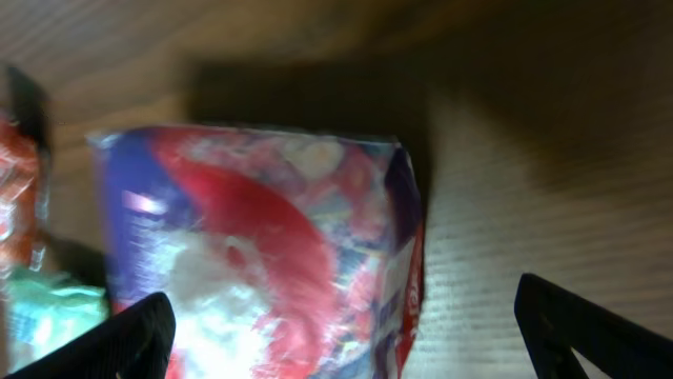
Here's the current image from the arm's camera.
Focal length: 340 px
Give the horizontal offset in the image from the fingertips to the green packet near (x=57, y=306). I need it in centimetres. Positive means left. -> 17.5
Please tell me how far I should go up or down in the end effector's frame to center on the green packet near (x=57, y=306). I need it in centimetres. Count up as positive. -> -8.6
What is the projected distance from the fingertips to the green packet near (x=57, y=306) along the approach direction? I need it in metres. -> 0.090
